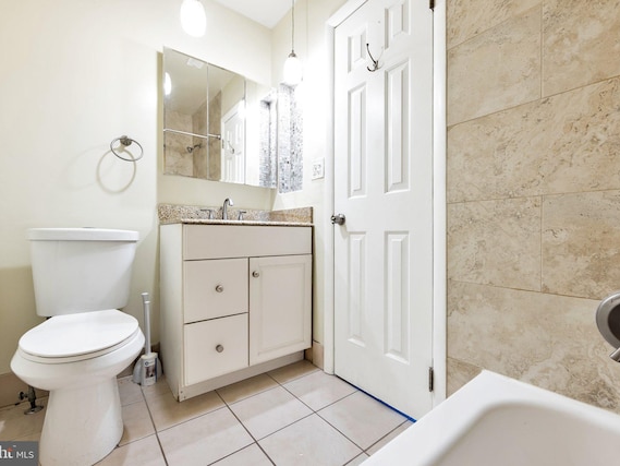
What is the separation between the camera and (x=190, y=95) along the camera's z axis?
1768 millimetres

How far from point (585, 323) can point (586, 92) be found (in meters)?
0.59

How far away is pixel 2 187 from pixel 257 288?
1247 mm

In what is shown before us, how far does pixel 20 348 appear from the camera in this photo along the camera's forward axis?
0.94 m

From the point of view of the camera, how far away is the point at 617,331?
0.66m

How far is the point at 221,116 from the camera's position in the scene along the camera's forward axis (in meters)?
1.88

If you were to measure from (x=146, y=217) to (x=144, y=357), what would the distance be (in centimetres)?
75

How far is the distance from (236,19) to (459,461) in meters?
2.51

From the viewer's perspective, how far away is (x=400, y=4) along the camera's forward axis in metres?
1.23

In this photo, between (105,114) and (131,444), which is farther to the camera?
(105,114)

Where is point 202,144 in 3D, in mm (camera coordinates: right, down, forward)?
(-689, -565, 1814)

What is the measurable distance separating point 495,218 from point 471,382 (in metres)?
0.49

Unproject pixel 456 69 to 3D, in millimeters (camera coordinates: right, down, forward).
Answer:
(513, -573, 989)

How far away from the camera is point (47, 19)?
1402 mm

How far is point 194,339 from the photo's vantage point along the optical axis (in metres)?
1.30

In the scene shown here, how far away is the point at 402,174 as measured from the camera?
1238 millimetres

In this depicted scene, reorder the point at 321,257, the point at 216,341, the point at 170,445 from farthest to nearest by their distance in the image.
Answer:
the point at 321,257 → the point at 216,341 → the point at 170,445

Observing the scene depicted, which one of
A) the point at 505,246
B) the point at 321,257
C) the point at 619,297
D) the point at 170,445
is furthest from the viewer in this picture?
the point at 321,257

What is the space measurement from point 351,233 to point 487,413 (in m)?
0.95

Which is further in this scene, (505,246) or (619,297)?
(505,246)

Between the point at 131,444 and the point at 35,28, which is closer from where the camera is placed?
the point at 131,444

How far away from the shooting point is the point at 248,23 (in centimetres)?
201

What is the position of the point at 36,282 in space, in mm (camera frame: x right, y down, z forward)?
(-1193, 214, 1243)
